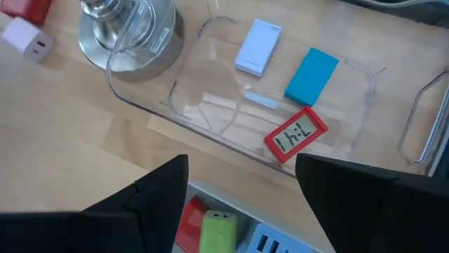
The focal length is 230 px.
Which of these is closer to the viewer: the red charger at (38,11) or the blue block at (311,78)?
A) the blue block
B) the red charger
A)
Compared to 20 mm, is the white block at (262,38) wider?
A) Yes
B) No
A)
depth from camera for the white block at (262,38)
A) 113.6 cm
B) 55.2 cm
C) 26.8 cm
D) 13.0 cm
C)
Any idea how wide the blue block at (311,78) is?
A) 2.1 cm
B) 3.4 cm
B)
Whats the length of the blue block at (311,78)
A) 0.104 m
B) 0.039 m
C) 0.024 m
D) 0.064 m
D)
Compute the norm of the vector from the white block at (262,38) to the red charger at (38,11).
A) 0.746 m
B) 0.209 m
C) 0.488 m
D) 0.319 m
D)
